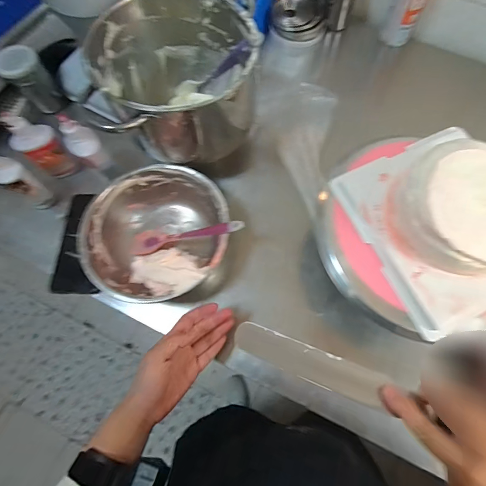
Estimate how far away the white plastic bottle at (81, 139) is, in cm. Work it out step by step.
Edge pixels: (58, 127), (112, 161)
Actual size: about 10.1 cm
Size in the image = sqrt((112 - 58)^2 + (161 - 127)^2) = 64 px
Focal length: about 330 px
Distance = focal length * actual size / size in the image = 330 * 10.1 / 64 = 52.1 cm
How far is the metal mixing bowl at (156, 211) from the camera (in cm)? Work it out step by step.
Edge pixels: (76, 237), (229, 237)
Actual size: about 24.5 cm
Size in the image = 229 - 76 = 153 px
Distance = focal length * actual size / size in the image = 330 * 24.5 / 153 = 52.8 cm
